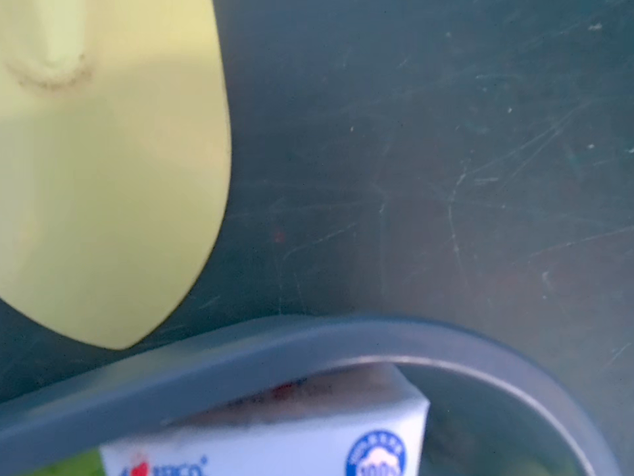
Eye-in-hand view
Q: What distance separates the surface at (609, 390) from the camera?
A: 14.9 cm
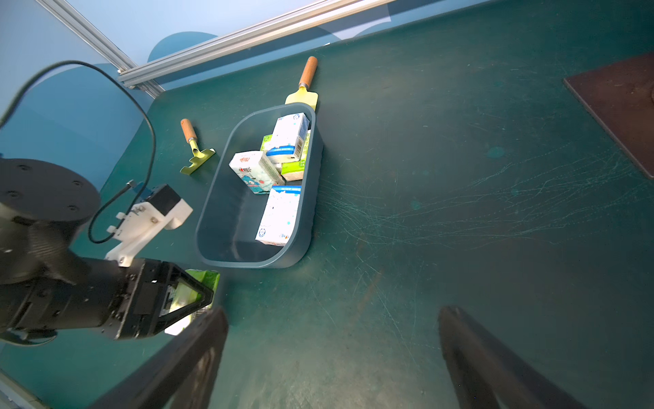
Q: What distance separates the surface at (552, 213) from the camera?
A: 24.5 cm
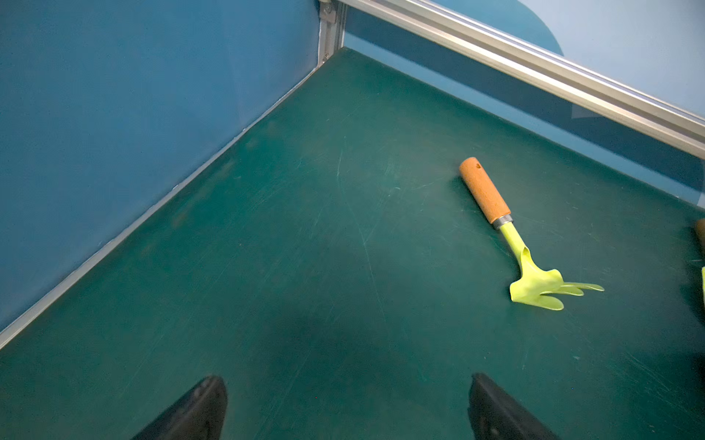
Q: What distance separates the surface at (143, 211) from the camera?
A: 24.3 cm
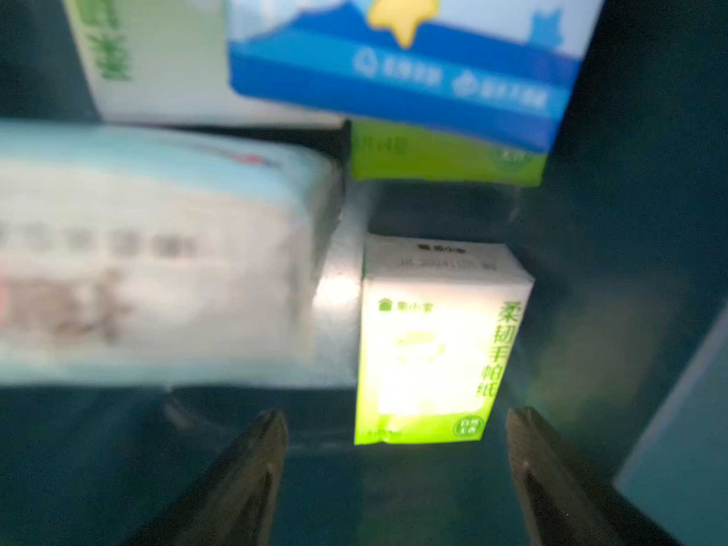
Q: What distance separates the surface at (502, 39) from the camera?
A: 4.1 cm
